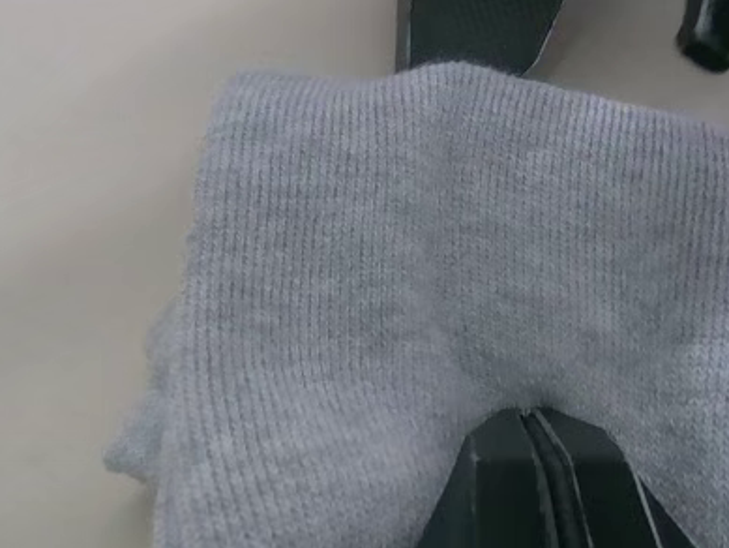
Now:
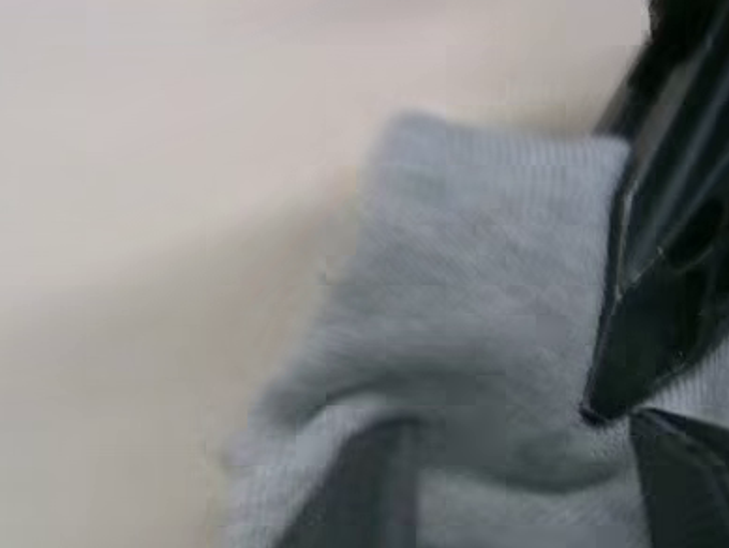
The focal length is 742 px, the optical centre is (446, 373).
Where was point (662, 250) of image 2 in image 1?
moved
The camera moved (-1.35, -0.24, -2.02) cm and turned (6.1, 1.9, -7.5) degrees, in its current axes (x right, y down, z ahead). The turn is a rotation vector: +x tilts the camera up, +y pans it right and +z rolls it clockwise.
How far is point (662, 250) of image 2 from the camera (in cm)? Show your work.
Match in image 1: it moved, so can't triangulate
Estimated depth ≈ 10.0 cm
